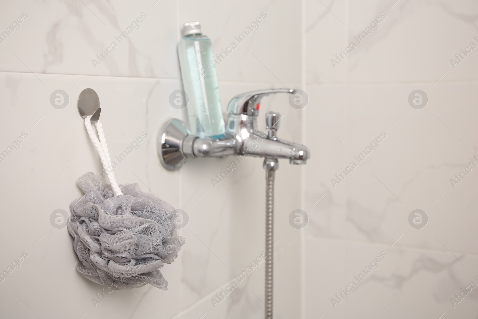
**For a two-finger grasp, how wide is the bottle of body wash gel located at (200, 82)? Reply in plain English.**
I'd put it at 1.8 inches.

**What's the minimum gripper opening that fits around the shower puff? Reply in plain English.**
4.7 inches wide.

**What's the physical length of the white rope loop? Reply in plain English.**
Roughly 3.9 inches at its longest.

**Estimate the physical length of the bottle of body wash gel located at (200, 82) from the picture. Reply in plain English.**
Around 6.2 inches long.

